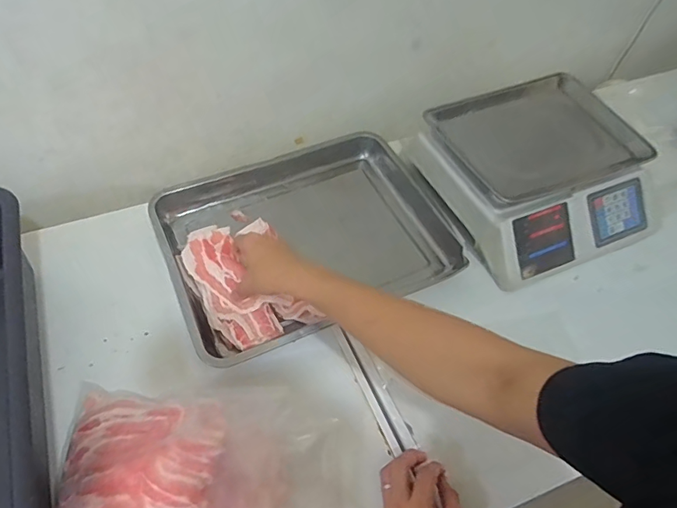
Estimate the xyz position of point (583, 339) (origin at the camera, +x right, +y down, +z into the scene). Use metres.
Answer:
(0.375, 0.135, 0.775)

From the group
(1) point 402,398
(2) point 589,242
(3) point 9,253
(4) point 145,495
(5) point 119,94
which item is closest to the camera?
(4) point 145,495

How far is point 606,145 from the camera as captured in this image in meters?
0.87

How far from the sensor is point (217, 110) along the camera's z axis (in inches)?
32.91

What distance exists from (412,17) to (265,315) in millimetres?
607

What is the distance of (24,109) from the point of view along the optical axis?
680 millimetres

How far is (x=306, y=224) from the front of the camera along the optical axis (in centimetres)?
83.6

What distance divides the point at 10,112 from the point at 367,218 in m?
0.59

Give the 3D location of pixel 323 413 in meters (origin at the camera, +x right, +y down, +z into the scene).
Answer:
(-0.021, 0.209, 0.604)

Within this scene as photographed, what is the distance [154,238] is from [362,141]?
0.41 metres

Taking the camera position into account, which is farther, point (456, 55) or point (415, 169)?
point (456, 55)

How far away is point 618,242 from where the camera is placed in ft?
2.73

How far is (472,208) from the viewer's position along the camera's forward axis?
2.618ft

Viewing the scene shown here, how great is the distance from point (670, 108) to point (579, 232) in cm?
44.1

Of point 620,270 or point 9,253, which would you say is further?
point 620,270

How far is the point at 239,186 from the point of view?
0.84 metres

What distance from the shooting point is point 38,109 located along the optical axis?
69.0cm

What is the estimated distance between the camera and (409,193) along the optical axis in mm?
842

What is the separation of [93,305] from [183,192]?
244mm

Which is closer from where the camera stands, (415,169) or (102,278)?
(102,278)

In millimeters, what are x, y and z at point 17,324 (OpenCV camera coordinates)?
(-369, 80, 497)

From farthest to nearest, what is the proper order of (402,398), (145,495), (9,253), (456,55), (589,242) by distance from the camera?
(456,55), (589,242), (402,398), (9,253), (145,495)

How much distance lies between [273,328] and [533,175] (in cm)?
49.3
